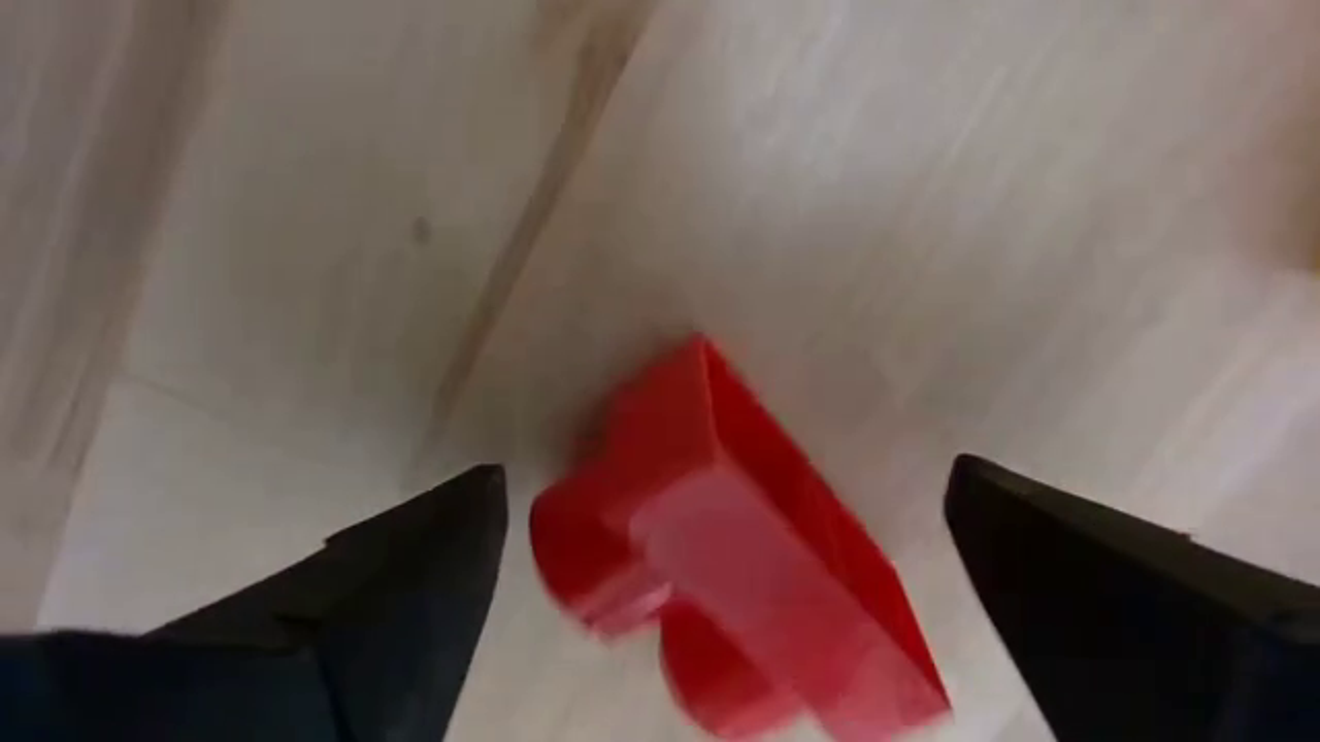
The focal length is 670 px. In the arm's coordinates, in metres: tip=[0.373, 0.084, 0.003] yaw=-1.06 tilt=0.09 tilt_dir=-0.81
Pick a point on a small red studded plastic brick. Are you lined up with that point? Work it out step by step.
Small red studded plastic brick: pixel (720, 557)
Where the gripper would land: (726, 487)
Gap right in the picture ≈ -0.006 m
Gap up in the picture ≈ 0.004 m
Picture right, in the arm's axes = (cos(yaw), sin(yaw)) = (cos(-1.06), sin(-1.06)) = (0.489, -0.872)
Picture up, in the arm's axes = (-sin(yaw), cos(yaw)) = (0.872, 0.489)
Move = gap right × picture right + gap up × picture up = -0.006 × (0.489, -0.872) + 0.004 × (0.872, 0.489) = (0.001, 0.007) m
Goal = tip + move = (0.373, 0.084) + (0.001, 0.007) = (0.374, 0.091) m
Length of the move = √(0.001² + 0.007²) = 0.007 m
Lined up (within 0.02 m)? 0.007 < 0.02, so yes
